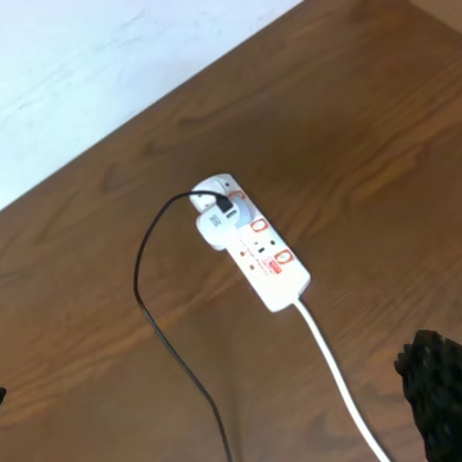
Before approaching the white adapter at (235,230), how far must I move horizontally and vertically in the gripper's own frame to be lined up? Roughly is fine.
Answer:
Right 64 mm, down 148 mm
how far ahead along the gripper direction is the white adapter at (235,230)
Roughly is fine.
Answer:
405 mm
